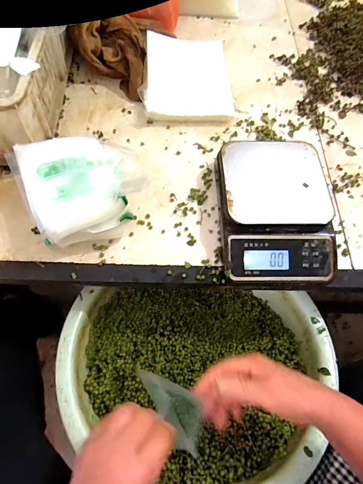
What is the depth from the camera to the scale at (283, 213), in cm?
45.3
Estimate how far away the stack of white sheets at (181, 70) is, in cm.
59.6
